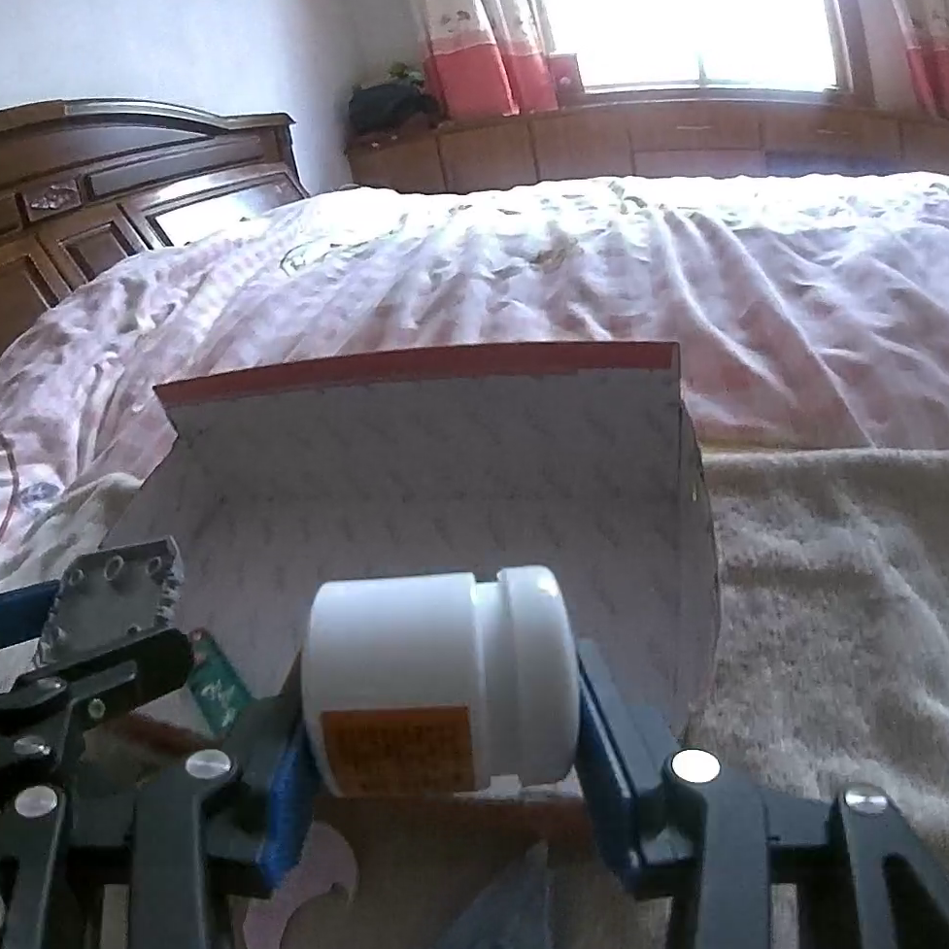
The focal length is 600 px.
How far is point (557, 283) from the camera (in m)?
0.460
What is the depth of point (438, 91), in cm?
207.9
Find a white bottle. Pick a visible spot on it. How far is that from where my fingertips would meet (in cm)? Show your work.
Where the fingertips would meet: at (449, 662), depth ≈ 12.9 cm
White bottle: at (433, 682), depth ≈ 8.7 cm
Ahead = object depth − fingertip depth = 8.7 − 12.9 = -4.2 cm
Right of the fingertips ≈ -0.3 cm
Down from the fingertips ≈ -0.9 cm
Total distance = √(ahead² + right² + down²) = √((-4.2)² + (-0.3)² + (-0.9)²) = 4.3 cm
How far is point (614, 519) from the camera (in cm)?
27.0
